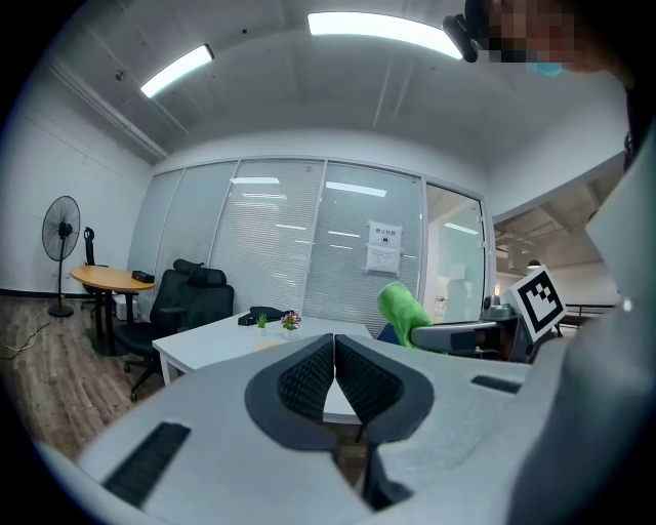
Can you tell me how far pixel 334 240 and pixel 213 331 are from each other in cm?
115.1

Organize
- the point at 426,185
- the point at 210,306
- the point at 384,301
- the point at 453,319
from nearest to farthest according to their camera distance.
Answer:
the point at 384,301, the point at 210,306, the point at 453,319, the point at 426,185

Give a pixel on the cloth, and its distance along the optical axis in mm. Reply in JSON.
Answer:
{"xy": [401, 312], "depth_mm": 185}

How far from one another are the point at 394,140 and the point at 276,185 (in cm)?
151.1

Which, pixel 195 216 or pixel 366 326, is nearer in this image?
pixel 366 326

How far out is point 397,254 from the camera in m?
1.380

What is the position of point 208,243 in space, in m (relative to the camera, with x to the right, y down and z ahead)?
(-1.335, -0.183, 1.439)

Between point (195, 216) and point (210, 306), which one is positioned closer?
point (210, 306)

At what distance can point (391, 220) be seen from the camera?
143.1 centimetres

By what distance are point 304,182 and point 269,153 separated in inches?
25.00

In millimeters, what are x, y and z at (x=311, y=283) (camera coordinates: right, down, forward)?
(-172, 212, 1382)

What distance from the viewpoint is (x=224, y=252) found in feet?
4.668

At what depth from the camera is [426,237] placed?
1391 millimetres

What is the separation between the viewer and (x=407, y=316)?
0.588ft

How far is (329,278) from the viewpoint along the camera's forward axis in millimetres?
1383

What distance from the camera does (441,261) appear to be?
1441 millimetres

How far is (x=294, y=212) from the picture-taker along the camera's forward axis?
1454mm

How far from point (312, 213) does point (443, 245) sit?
1438 mm
